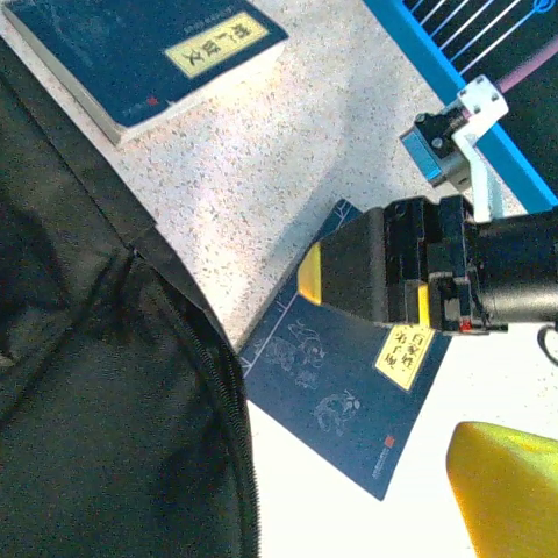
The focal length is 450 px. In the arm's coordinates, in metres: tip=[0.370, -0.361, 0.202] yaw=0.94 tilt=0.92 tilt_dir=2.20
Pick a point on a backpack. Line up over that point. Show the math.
Backpack: at (18, 291)
Where the gripper would land: (110, 452)
Gap right in the image ≈ -0.052 m
Gap up in the image ≈ 0.067 m
Image right, in the arm's axes = (cos(yaw), sin(yaw)) = (cos(0.94), sin(0.94)) = (0.590, 0.808)
Image up, in the arm's axes = (-sin(yaw), cos(yaw)) = (-0.808, 0.590)
Move = gap right × image right + gap up × image up = -0.052 × (0.590, 0.808) + 0.067 × (-0.808, 0.590) = (-0.085, -0.002) m
New position = tip + move = (0.370, -0.361) + (-0.085, -0.002) = (0.285, -0.363) m
Length of the move = √((-0.085)² + (-0.002)²) = 0.085 m
Lined up before the move (within 0.02 m)? 0.085 ≥ 0.02, so no
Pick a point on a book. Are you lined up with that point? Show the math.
Book: at (144, 51)
Where the gripper would land: (110, 452)
Gap right in the image ≈ 0.002 m
Gap up in the image ≈ 0.281 m
Image right, in the arm's axes = (cos(yaw), sin(yaw)) = (cos(0.94), sin(0.94)) = (0.590, 0.808)
Image up, in the arm's axes = (-sin(yaw), cos(yaw)) = (-0.808, 0.590)
Move = gap right × image right + gap up × image up = 0.002 × (0.590, 0.808) + 0.281 × (-0.808, 0.590) = (-0.226, 0.167) m
New position = tip + move = (0.370, -0.361) + (-0.226, 0.167) = (0.144, -0.194) m
Length of the move = √((-0.226)² + 0.167²) = 0.281 m
Lined up (within 0.02 m)? 0.281 ≥ 0.02, so no
